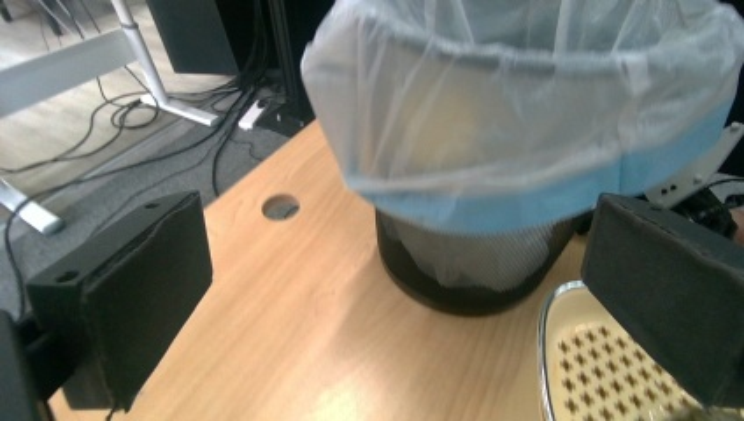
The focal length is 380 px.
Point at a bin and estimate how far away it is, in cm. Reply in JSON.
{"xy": [525, 141], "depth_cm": 19.8}
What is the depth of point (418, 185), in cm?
24.6
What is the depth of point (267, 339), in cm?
36.7
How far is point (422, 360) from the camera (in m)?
0.35
